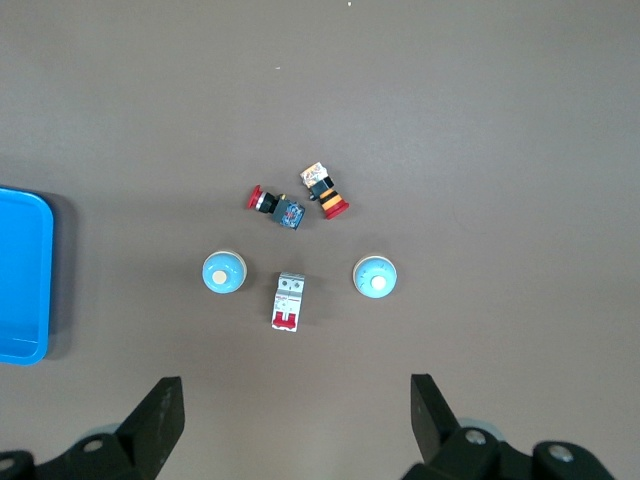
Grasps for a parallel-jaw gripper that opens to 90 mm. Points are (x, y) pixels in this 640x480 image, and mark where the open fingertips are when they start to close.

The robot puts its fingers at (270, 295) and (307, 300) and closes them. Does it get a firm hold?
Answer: Yes

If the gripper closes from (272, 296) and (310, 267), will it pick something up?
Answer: No

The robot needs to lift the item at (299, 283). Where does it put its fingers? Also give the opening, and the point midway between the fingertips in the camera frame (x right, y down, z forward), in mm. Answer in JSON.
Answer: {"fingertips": [[269, 295], [308, 301]], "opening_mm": 56, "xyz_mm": [-48, 82, 555]}

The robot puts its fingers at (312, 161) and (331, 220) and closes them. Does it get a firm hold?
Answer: Yes

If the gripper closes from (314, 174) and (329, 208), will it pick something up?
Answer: No

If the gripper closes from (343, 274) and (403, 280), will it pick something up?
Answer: Yes

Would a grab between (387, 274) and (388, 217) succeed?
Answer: No

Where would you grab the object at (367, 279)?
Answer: [[349, 286], [398, 262]]

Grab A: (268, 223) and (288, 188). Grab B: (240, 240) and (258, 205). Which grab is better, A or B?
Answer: A

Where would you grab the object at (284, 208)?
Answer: [[268, 223], [287, 188]]

